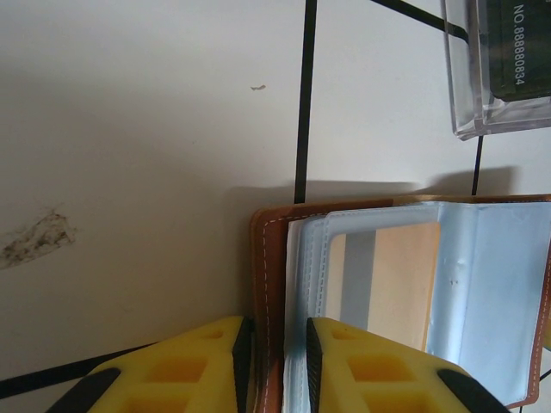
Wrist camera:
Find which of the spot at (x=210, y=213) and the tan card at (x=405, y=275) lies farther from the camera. Looking at the spot at (x=210, y=213) and the tan card at (x=405, y=275), the one further back is the tan card at (x=405, y=275).
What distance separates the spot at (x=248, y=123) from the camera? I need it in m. The estimated depth of the spot at (x=248, y=123) from the camera is 0.088 m.
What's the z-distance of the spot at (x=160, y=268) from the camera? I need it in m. The camera's distance to the spot at (x=160, y=268) comes out to 0.081 m.
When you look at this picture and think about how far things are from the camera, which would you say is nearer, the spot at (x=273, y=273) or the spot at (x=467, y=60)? From the camera's viewpoint, the closer of the spot at (x=273, y=273) and the spot at (x=467, y=60) is the spot at (x=273, y=273).
